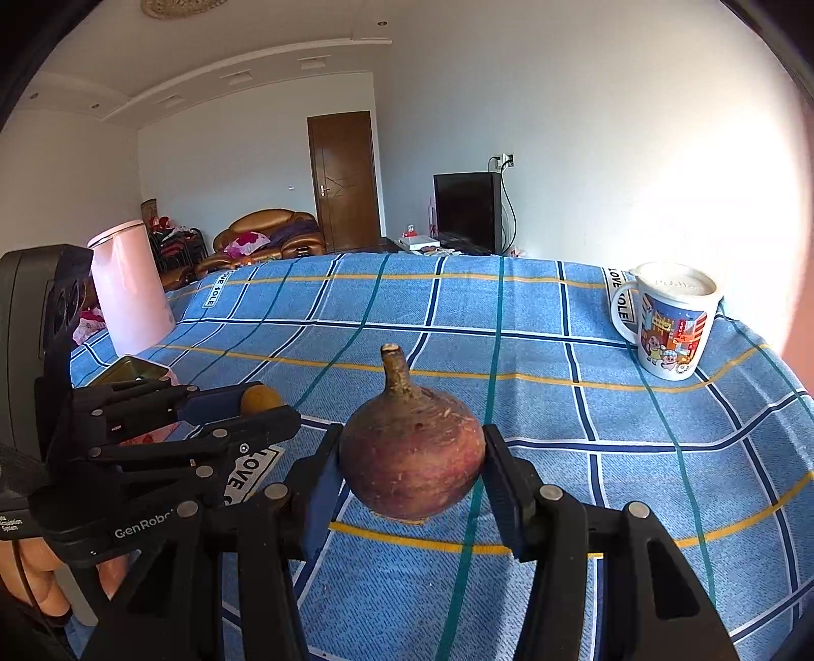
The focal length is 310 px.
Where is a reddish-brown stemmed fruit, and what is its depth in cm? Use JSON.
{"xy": [412, 458], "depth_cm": 8.5}
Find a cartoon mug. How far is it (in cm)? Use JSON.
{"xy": [667, 326], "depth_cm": 20.9}
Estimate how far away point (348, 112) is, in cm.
332.9
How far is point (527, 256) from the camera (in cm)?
147.7
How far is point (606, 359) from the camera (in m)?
0.272
